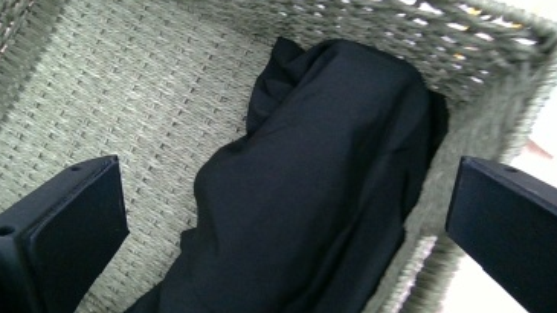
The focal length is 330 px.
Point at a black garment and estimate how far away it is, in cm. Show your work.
Location: (309, 188)
Opposite edges: (199, 175), (375, 288)
Size in the image = √((375 - 199)² + (288 - 175)²) = 209 px
Real size ≈ 12.2 cm
Depth = focal length · real size / size in the image = 330 · 12.2 / 209 = 19.3 cm
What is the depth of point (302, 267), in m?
0.180
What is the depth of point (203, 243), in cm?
19.3
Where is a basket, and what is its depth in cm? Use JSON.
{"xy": [92, 70], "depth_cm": 29.0}
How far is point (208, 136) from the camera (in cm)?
27.1
